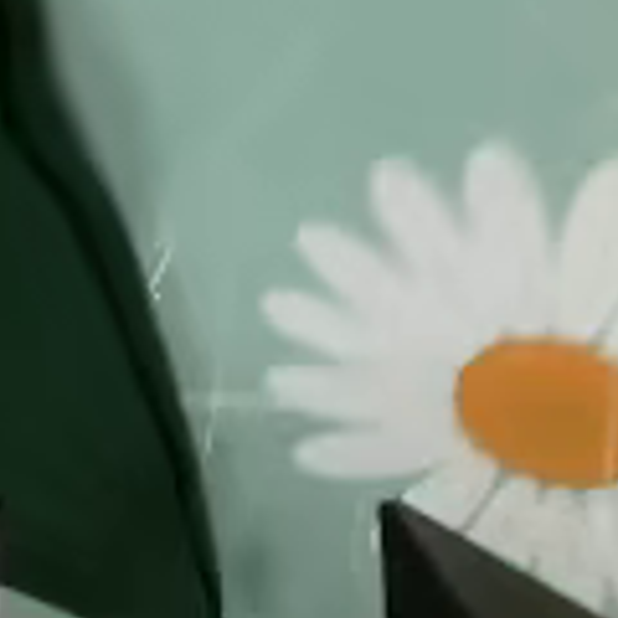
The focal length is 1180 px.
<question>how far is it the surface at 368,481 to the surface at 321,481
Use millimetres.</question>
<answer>11 millimetres</answer>
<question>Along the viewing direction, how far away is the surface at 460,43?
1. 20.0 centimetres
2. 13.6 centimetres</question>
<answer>1.</answer>
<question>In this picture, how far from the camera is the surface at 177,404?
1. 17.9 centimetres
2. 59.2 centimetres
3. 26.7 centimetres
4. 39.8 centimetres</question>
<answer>3.</answer>
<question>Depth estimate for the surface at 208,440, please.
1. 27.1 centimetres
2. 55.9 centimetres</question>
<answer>1.</answer>
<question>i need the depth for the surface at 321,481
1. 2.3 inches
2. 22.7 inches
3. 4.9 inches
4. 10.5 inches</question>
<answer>4.</answer>
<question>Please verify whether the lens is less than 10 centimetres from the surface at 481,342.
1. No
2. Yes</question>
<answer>1.</answer>
